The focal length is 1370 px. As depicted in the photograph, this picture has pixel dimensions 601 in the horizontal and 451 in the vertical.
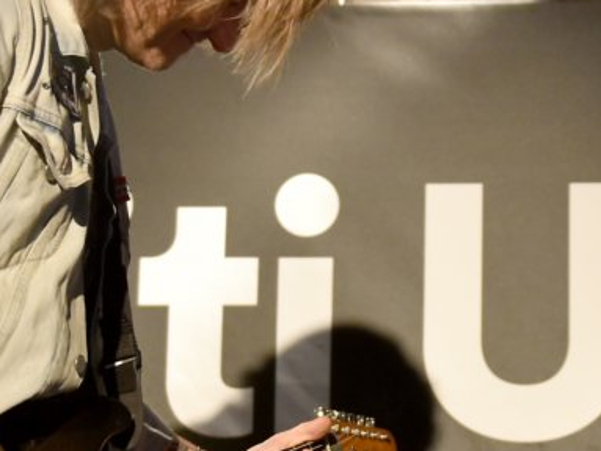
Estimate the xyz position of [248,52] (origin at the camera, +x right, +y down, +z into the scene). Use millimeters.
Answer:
(-74, -247, 1958)

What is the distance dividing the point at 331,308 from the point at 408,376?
0.27 meters

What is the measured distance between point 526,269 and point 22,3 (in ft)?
6.57

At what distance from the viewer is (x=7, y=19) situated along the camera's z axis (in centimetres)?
175

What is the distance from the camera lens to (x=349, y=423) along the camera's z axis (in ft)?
8.91

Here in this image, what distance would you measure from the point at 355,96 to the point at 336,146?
5.8 inches

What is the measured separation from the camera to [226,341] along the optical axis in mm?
3641

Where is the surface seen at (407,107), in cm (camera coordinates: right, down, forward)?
(28, -31, 364)

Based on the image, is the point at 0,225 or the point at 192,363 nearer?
the point at 0,225

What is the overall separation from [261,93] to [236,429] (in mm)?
902

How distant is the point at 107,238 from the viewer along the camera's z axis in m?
2.10

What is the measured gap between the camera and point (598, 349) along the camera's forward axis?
345 cm

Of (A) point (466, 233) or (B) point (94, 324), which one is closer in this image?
(B) point (94, 324)

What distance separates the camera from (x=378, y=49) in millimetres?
3684

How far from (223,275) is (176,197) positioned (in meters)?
0.25

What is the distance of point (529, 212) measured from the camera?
354 centimetres

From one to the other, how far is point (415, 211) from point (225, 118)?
0.58 m

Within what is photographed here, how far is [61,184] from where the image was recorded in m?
1.81

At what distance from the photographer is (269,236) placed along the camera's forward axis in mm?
3652

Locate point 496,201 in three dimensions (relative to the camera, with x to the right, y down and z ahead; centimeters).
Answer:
(51, -6, 355)

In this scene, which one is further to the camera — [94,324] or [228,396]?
[228,396]
